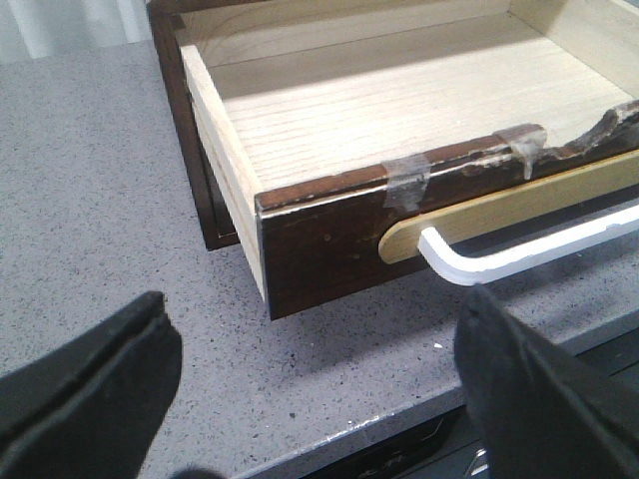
How much farther off is the spot at (264, 29) than the drawer at (329, 230)? Roughly is fine.
7 inches, approximately.
farther from camera: the spot at (177, 38) or the spot at (48, 236)?
It would be the spot at (48, 236).
What's the camera's distance to the spot at (399, 376)? Roughly is fine.
Approximately 13 inches.
Is the spot at (615, 171) more remote from the camera than the spot at (489, 327)? Yes or no?
Yes
Find the depth of the spot at (147, 394). Roughly is fine.
That's 4 inches.
Quick check: how far is the drawer at (329, 230) from the spot at (264, 29)? Roughly is fine.
Around 9 inches.
